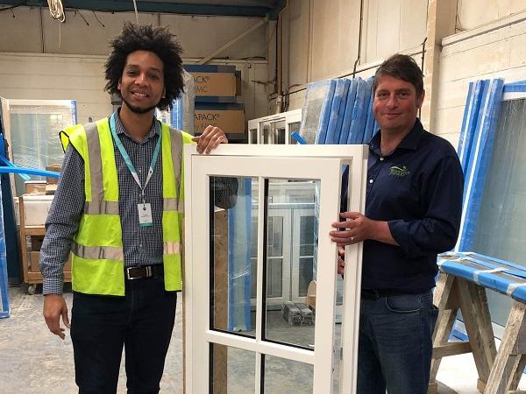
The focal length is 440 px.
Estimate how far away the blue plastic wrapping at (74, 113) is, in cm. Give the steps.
Edges: (73, 100), (74, 123)
Actual size ~ 24.0 cm
Size in pixels = sqrt((74 - 73)**2 + (123 - 100)**2) = 23 px
Depth = focal length * actual size / size in pixels = 440 * 24.0 / 23 = 459.1 cm
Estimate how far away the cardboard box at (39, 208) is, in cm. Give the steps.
Edges: (22, 196), (53, 196)
Actual size ~ 26.8 cm
Size in pixels = 53 - 22 = 31 px
Depth = focal length * actual size / size in pixels = 440 * 26.8 / 31 = 380.4 cm
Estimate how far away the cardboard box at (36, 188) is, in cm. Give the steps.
Edges: (24, 187), (46, 187)
Actual size ~ 19.6 cm
Size in pixels = 46 - 24 = 22 px
Depth = focal length * actual size / size in pixels = 440 * 19.6 / 22 = 392.0 cm
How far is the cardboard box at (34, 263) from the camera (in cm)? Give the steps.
Edges: (33, 251), (34, 272)
Actual size ~ 17.8 cm
Size in pixels = sqrt((34 - 33)**2 + (272 - 251)**2) = 21 px
Depth = focal length * actual size / size in pixels = 440 * 17.8 / 21 = 373.0 cm
